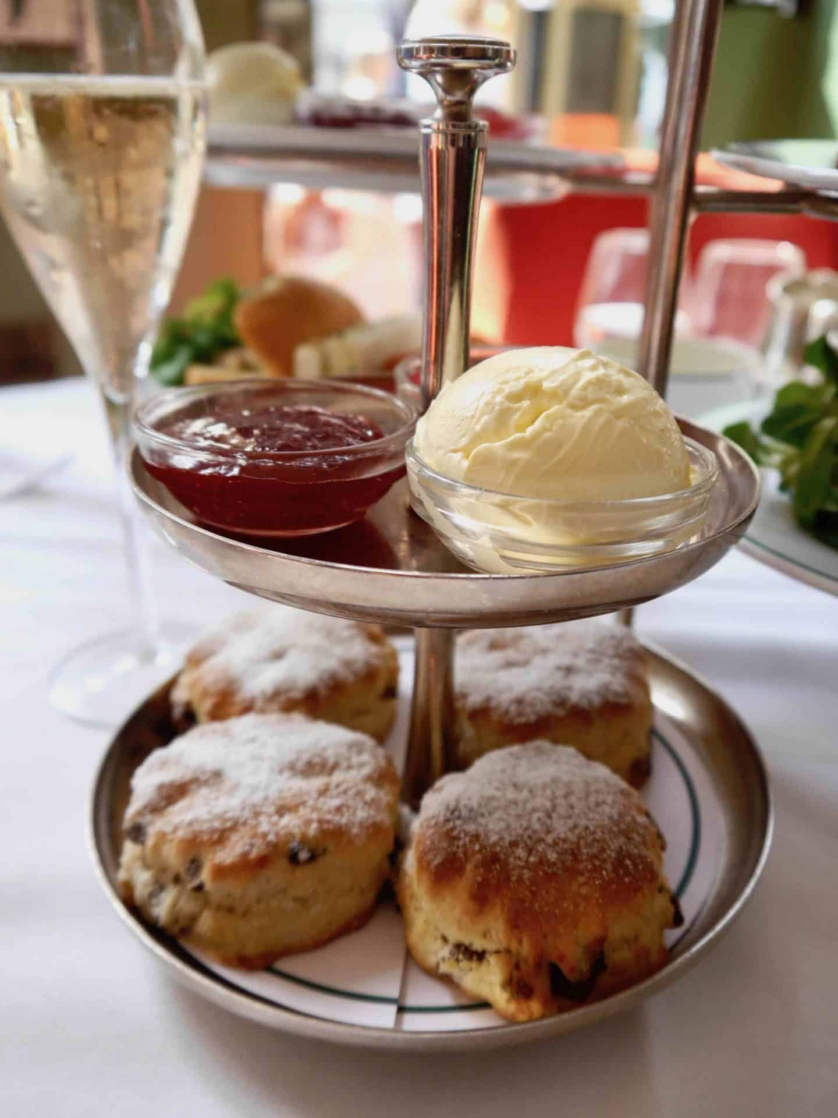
Estimate depth: the glass bowl of jam. About 0.289 m from the camera.
Is the silver support rod near [447, 325] out past 0.2 m from the camera? Return a boolean. true
Please determine how far apart the glass bowl of jam near [275, 452] and the top tier plate near [433, 576] are. 0.058 m or so.
I'm checking: the bottom tier plate near [376, 957] further than 0.5 m from the camera? Return a boolean. false
Distance of the bread roll from camera < 0.3 m? Return a boolean. false
Compare the depth of the scone near [261, 835] and the spot at pixel [827, 659]. Which is farther? I think the spot at pixel [827, 659].
